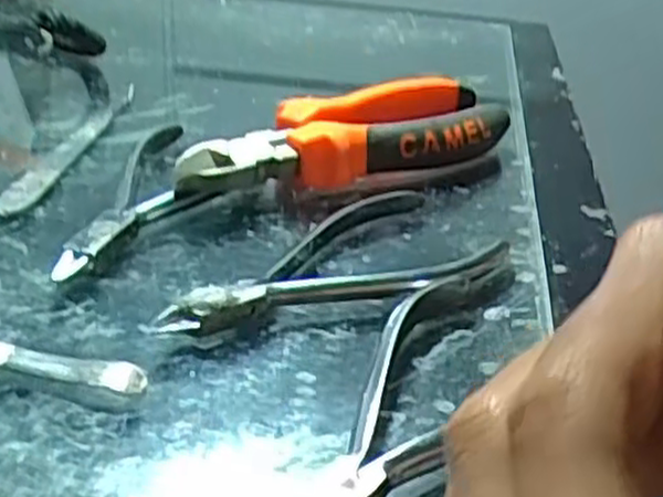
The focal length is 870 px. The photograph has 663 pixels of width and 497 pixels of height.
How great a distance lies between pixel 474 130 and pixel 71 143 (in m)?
0.164

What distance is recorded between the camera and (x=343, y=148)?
316mm

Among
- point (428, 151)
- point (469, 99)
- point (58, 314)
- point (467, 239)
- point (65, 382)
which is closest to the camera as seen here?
point (65, 382)

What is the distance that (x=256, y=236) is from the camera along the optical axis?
298mm

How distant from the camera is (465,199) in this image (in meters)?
0.336

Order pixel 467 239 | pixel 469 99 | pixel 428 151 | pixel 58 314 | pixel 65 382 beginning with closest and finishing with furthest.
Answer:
pixel 65 382
pixel 58 314
pixel 467 239
pixel 428 151
pixel 469 99

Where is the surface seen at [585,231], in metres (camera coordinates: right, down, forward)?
(0.095, -0.006, 0.327)

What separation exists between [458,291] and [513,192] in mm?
94

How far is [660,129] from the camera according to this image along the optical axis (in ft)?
1.397

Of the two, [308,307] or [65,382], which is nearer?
[65,382]

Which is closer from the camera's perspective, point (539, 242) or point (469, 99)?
point (539, 242)

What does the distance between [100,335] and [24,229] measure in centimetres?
6.9

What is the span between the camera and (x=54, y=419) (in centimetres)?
21.1

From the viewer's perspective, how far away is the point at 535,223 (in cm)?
32.2

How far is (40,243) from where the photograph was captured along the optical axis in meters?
0.287

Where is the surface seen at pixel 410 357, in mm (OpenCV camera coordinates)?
(22, 30, 240)

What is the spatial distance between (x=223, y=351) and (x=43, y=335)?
0.051 m

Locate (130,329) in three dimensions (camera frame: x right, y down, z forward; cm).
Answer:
(-5.7, 2.3, 24.7)

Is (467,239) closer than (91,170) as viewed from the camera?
Yes

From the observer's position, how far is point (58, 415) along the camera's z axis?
21.2 centimetres

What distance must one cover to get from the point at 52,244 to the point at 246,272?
65mm

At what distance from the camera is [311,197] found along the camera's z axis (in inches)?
12.82
